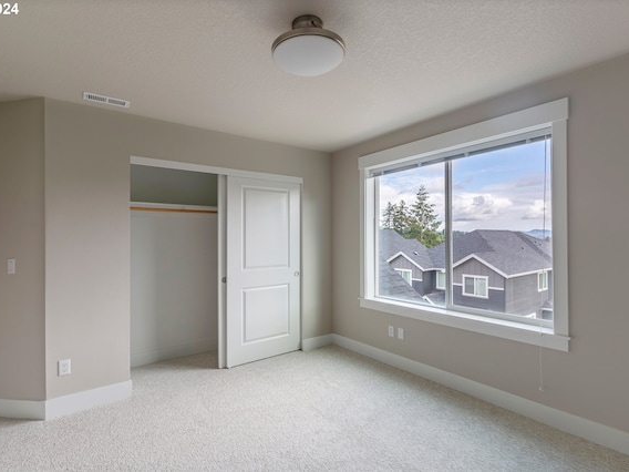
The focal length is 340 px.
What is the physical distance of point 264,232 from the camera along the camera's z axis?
401 centimetres

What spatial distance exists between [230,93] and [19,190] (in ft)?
6.06

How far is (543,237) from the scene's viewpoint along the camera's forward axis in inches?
100

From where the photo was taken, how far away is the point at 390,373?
11.2 feet

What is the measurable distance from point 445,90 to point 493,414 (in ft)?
8.28

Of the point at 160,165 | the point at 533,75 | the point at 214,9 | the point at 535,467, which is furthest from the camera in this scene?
the point at 160,165

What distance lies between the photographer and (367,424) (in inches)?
98.4

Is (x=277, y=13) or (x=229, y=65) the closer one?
(x=277, y=13)

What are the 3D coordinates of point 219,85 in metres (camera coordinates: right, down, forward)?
(-0.69, -1.10, 2.52)

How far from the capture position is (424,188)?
3.51 meters

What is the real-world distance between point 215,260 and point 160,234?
2.45ft

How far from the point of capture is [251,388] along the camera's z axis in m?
3.17

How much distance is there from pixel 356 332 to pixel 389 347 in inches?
21.5

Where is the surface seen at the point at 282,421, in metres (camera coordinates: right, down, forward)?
(-0.24, 1.40, 2.57)

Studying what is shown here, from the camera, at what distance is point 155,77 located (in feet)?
7.85

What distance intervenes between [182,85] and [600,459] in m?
3.71

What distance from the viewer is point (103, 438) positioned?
2.40 m

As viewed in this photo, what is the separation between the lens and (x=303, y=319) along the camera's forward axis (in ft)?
14.0

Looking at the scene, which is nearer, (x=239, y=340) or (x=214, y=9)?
(x=214, y=9)

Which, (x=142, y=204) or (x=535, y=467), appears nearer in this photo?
(x=535, y=467)

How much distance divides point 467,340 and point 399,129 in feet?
7.12

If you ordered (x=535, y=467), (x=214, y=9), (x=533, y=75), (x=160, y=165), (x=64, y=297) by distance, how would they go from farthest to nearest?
1. (x=160, y=165)
2. (x=64, y=297)
3. (x=533, y=75)
4. (x=535, y=467)
5. (x=214, y=9)

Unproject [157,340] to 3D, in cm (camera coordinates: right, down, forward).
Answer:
(-181, 121, 397)
